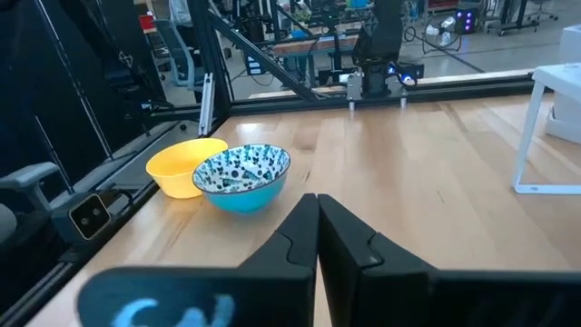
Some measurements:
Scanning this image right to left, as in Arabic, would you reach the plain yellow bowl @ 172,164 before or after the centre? after
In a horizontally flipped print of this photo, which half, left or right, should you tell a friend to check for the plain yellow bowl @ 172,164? right
